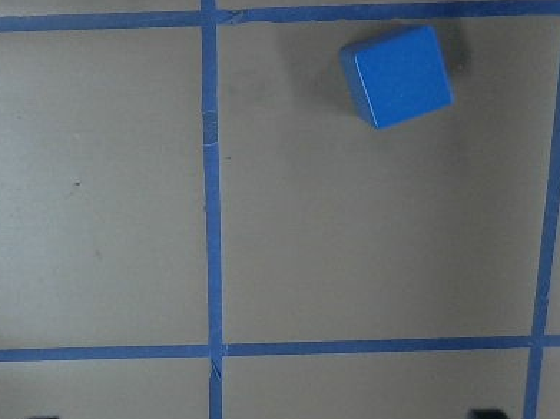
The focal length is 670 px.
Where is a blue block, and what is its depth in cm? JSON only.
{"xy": [394, 70], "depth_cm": 39.3}
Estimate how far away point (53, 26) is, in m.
0.44
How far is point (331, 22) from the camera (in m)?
0.44
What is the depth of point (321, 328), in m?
0.49
